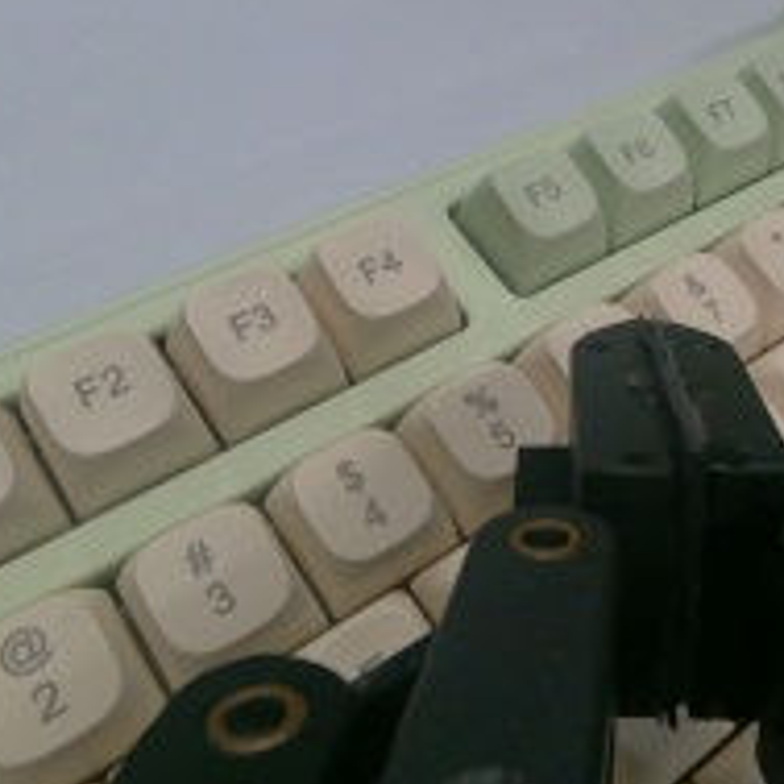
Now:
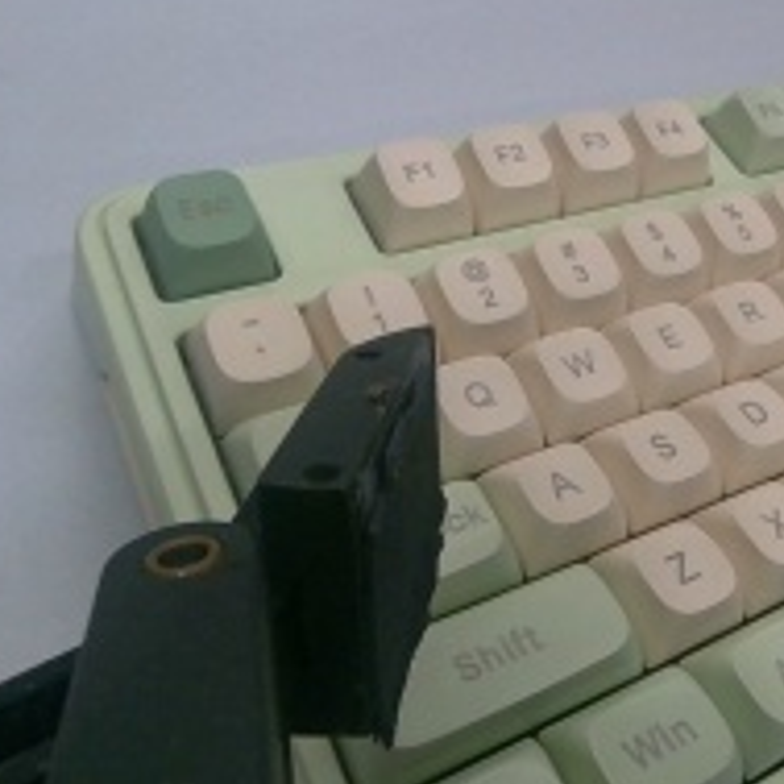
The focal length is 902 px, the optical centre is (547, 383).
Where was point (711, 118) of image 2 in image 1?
[463, 209]
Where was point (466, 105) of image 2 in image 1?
[161, 191]
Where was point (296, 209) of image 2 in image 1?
out of view
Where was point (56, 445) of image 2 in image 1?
out of view
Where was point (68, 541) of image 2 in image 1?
out of view
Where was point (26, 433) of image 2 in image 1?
out of view
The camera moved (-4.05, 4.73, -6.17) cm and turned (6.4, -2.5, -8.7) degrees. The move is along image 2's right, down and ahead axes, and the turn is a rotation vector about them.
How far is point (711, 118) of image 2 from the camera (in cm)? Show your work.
Match in image 1: (463, 209)
Lens distortion: small
Without the rotation = (463, 209) rotated by (-6.4, 2.5, 8.7) degrees = (523, 304)
Parallax in x = 523 - 711 = -188 px
Pixels from centre = 523 - 547 = -24 px
Depth = (focal length · move right - pixels from centre · move ahead) / parallax = (902 · (-4.05) - (-24) · (-6.17)) / (-188) = (-3653.1 - 148.08) / (-188) = -3801.18 / (-188) = 20.2 cm
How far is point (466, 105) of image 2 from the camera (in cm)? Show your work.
Match in image 1: (161, 191)
Lens distortion: small
Without the rotation = (161, 191) rotated by (-6.4, 2.5, 8.7) degrees = (238, 245)
Parallax in x = 238 - 466 = -228 px
Pixels from centre = 238 - 547 = -309 px
Depth = (focal length · move right - pixels from centre · move ahead) / parallax = (902 · (-4.05) - (-309) · (-6.17)) / (-228) = (-3653.1 - 1906.53) / (-228) = -5559.63 / (-228) = 24.4 cm
